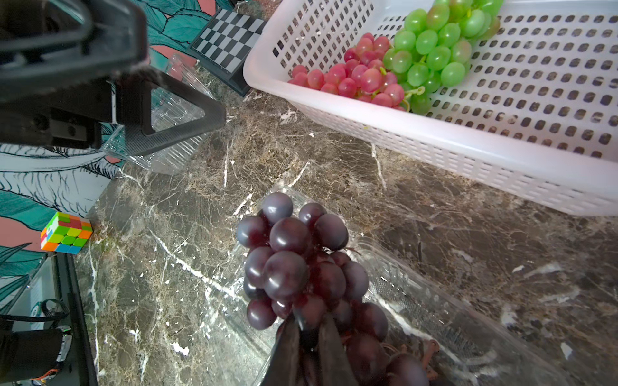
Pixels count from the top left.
What distance separates the spot at pixel (127, 270) from the camera? -> 37.9 cm.
Guess how far the spot at pixel (160, 221) is from the lens. -> 38.6 cm.
The spot at pixel (341, 364) is how far from the camera? -> 6.5 cm.
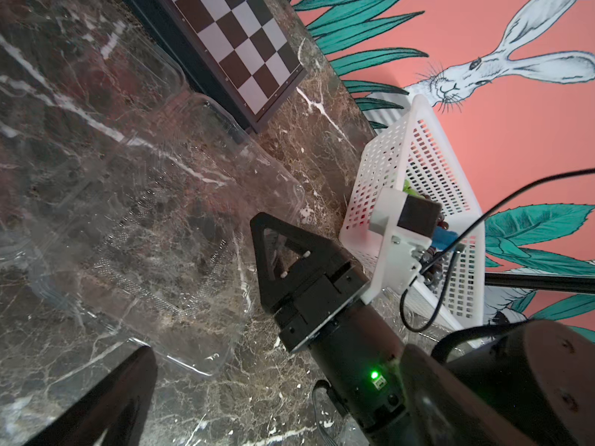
What distance separates the spot at pixel (232, 414) from the camera? -> 24.8 cm.
Guess how far the spot at pixel (223, 104) is from the lens. -> 24.6 cm.
The spot at pixel (130, 353) is how far from the camera? -> 19.1 cm.
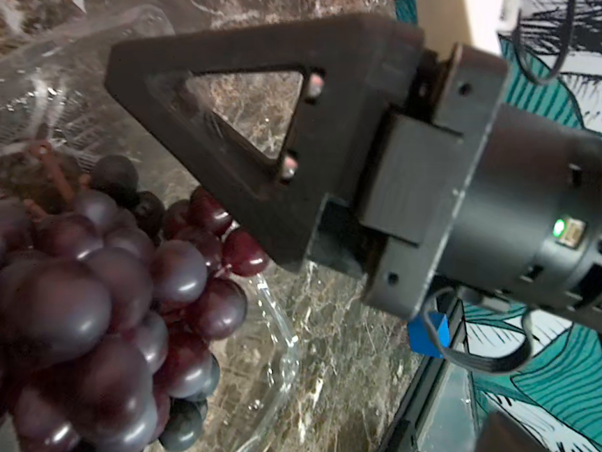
What distance separates the spot at pixel (72, 31) from the camera? -> 18.1 cm.
Guess how far the spot at pixel (541, 439) is from the lens. -> 69.8 cm.
The spot at pixel (348, 194) is how far from the camera? -> 11.6 cm.
